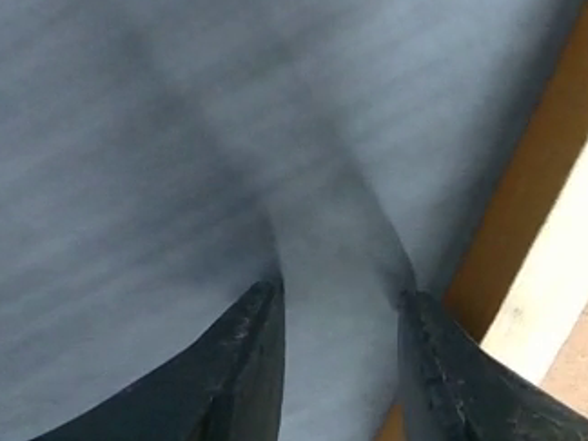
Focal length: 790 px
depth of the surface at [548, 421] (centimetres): 8.0
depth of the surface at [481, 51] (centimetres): 12.4
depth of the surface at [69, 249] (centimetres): 14.1
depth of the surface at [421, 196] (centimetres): 13.8
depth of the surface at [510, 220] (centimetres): 13.1
